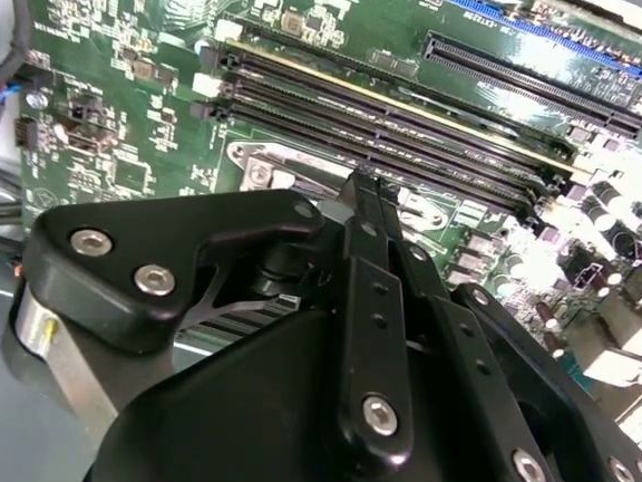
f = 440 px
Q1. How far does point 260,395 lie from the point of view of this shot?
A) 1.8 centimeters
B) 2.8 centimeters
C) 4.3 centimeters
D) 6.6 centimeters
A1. D

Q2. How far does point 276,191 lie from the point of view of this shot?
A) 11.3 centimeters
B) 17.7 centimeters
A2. A

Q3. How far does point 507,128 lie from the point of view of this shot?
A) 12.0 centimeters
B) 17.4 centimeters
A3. B

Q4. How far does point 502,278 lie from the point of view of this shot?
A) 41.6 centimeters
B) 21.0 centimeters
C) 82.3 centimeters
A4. B

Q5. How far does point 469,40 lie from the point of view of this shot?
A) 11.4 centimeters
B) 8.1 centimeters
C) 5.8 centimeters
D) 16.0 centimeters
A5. D

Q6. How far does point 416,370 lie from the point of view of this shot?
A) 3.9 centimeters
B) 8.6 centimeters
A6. B

